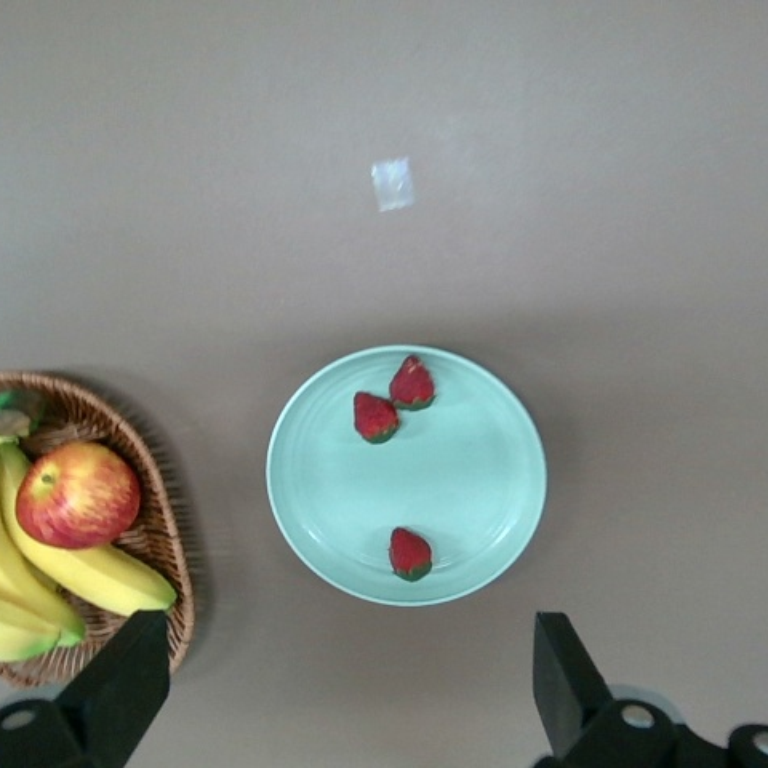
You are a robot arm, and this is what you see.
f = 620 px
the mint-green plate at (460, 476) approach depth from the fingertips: 0.29m
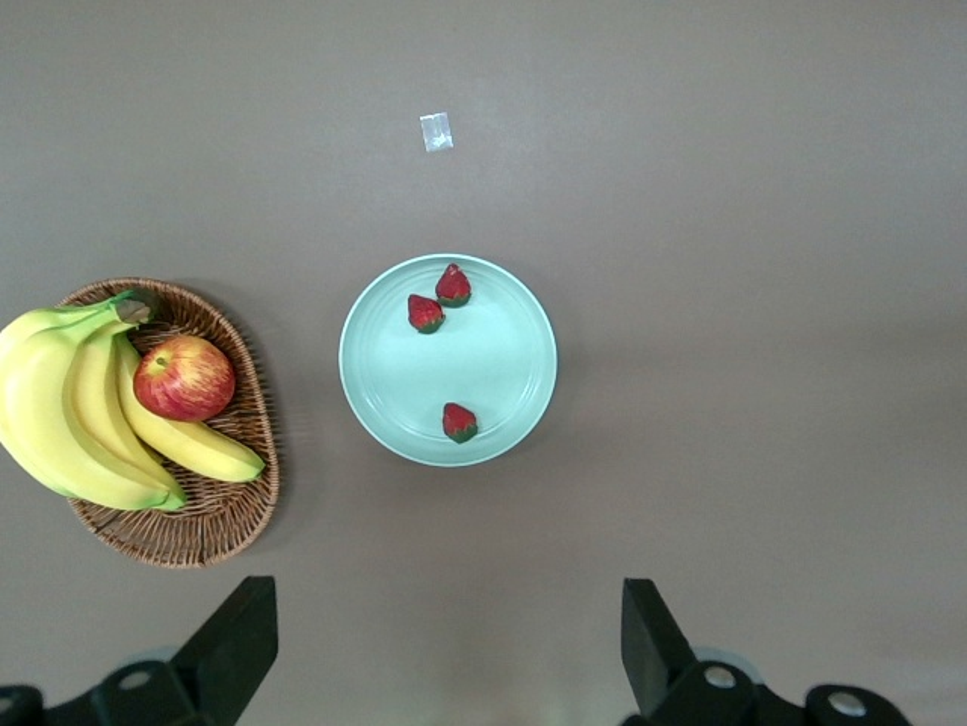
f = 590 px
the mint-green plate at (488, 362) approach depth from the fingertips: 0.39m
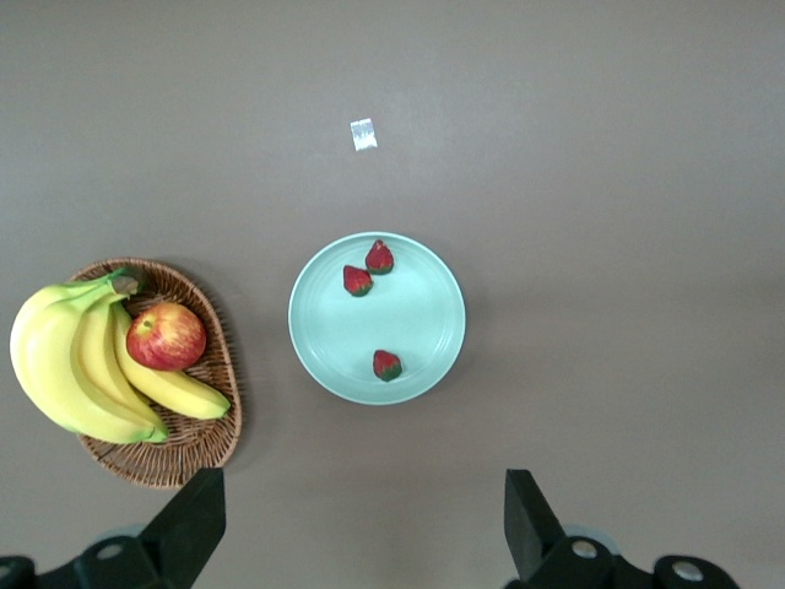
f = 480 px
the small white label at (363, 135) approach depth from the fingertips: 0.37m
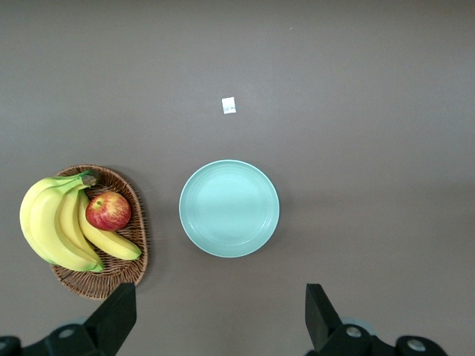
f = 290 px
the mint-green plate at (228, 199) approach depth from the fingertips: 0.42m
